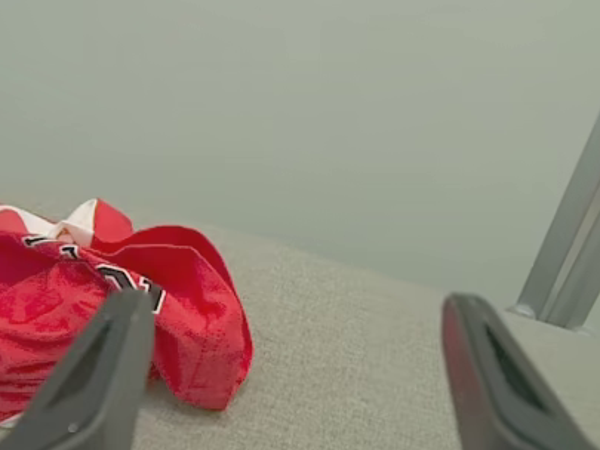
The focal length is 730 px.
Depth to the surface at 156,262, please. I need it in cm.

Looks like 32.6 cm.

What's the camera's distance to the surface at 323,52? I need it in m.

The depth is 0.778 m.

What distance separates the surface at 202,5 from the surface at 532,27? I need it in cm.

Roughly 33.8 cm in a straight line.

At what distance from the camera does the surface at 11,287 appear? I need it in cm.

Depth: 31.9 cm.

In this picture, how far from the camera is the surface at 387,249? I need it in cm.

I'd say 84.7 cm.

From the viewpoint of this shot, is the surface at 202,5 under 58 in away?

yes

